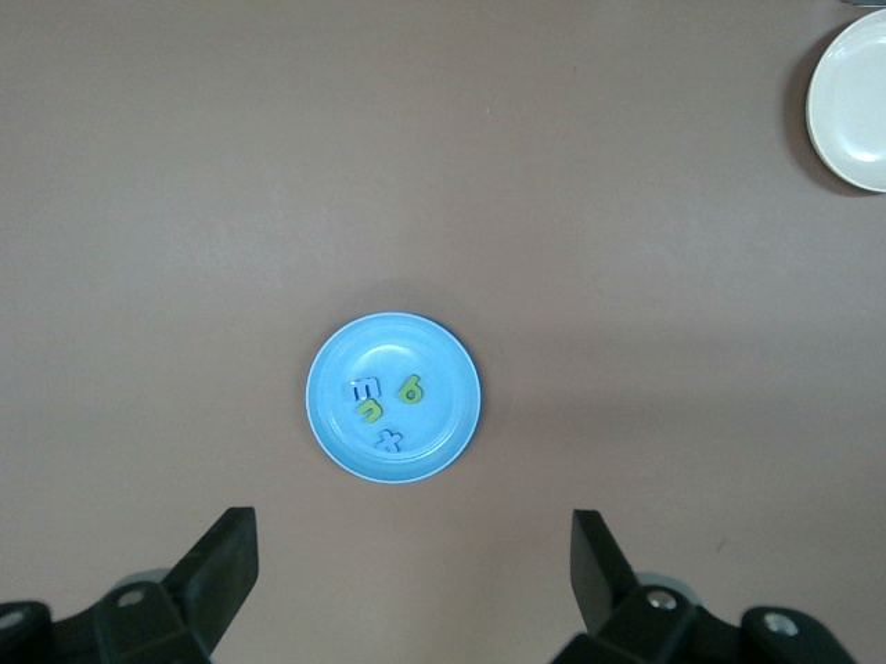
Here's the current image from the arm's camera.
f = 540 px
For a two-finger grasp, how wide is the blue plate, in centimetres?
19.8 centimetres
